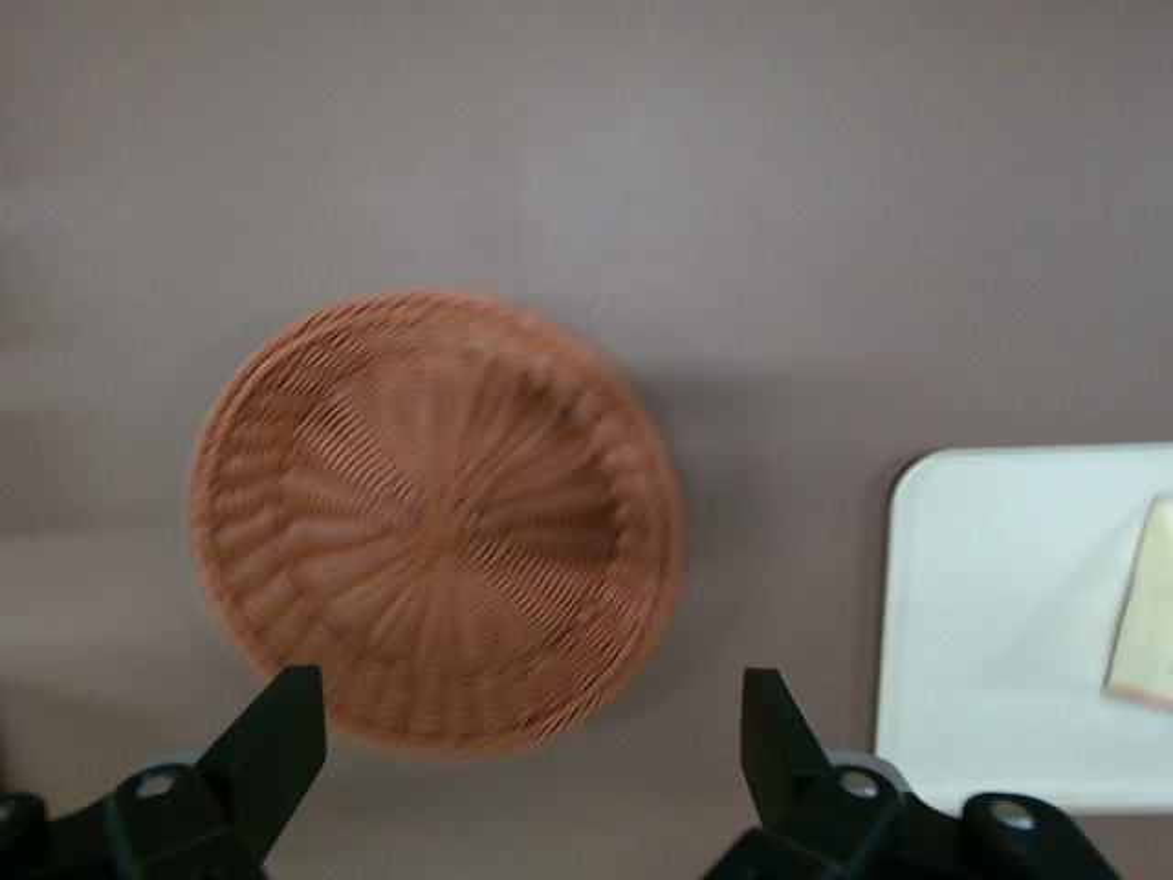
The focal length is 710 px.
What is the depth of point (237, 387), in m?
0.402
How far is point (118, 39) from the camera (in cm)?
41.3
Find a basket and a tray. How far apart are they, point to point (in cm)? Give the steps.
Basket: at (437, 523), depth: about 46.8 cm
Tray: at (990, 624), depth: about 47.9 cm
Offset across the image: about 37.9 cm
Depth offset = 47.9 - 46.8 = 1.1 cm
Straight-line distance = sqrt(offset across the image^2 + depth offset^2) = sqrt(37.9^2 + 1.1^2) = 37.9 cm
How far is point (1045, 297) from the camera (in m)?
0.432
